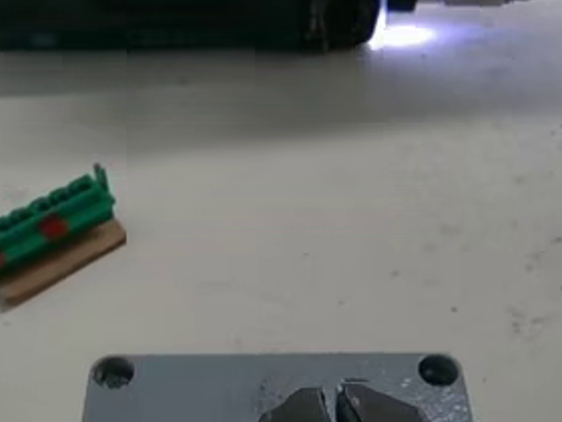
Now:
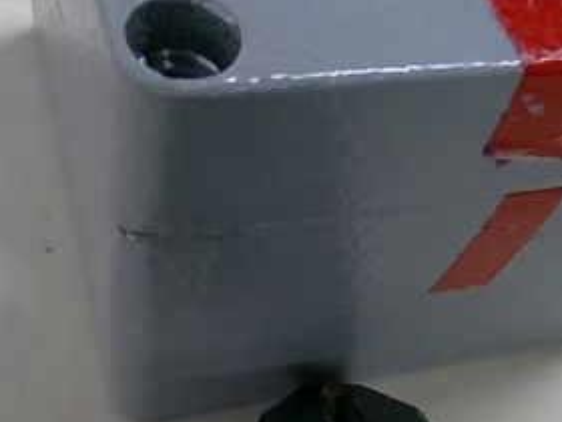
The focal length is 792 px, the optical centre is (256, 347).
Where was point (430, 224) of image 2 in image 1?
out of view
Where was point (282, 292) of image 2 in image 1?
out of view
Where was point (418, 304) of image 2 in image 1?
out of view
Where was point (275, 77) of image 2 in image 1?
out of view
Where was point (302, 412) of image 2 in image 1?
on the gripper
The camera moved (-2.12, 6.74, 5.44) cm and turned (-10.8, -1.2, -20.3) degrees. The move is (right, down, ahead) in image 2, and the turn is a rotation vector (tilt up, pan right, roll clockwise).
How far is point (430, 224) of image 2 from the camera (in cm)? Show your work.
In image 1: out of view, so can't triangulate
Estimated depth: about 6.8 cm
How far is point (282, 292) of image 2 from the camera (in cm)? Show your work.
In image 1: out of view, so can't triangulate
Estimated depth: about 7.2 cm
